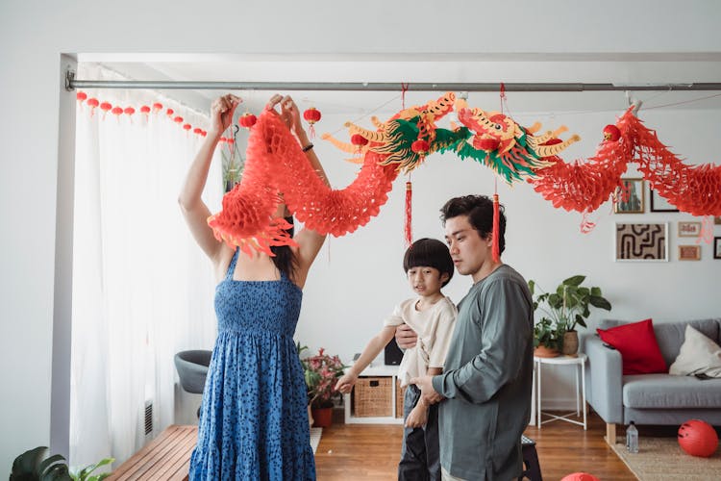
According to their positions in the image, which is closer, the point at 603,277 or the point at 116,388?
the point at 116,388

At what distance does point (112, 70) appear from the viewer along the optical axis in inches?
127

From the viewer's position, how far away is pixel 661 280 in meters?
5.23

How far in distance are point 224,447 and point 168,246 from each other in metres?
2.43

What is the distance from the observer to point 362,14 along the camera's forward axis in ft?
6.61

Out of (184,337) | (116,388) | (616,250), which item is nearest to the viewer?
(116,388)

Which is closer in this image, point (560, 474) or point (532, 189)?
point (560, 474)

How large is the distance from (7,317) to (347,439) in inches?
115

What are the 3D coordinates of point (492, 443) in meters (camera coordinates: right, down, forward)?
(0.38, 0.59, 1.67)

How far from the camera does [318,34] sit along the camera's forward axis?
2.01 metres

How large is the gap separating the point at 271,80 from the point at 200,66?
20.9 inches

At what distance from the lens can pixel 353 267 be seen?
17.7 ft

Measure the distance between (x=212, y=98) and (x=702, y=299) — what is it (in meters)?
4.65

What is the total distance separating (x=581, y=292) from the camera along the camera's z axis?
16.1ft

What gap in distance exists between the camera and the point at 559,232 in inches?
209

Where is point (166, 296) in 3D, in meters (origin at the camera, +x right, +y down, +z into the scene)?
(-1.28, 0.37, 3.80)

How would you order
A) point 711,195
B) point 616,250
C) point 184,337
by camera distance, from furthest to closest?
point 616,250
point 184,337
point 711,195

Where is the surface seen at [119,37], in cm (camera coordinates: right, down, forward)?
(-85, -72, 204)

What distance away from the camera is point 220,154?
15.1 feet

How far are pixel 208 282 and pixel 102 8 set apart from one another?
2.67m

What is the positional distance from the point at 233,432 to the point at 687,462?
11.5 feet

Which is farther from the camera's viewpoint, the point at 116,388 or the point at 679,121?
the point at 679,121

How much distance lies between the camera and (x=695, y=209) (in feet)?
6.54
